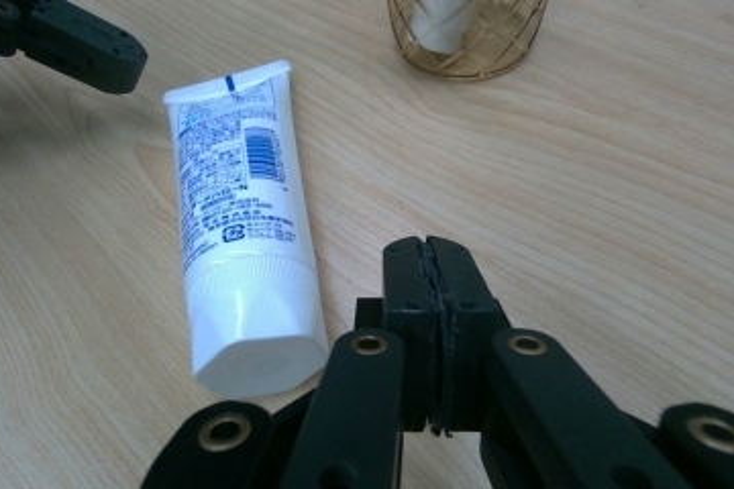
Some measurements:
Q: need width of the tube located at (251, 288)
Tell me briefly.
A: Measured across, the tube located at (251, 288) comes to 0.039 m.
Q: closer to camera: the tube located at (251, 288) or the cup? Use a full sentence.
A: For the tube located at (251, 288) versus the cup, closer to the camera is the tube.
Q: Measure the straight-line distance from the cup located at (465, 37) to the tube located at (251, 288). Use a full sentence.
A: The actual distance between the cup located at (465, 37) and the tube located at (251, 288) is close to 0.141 m.
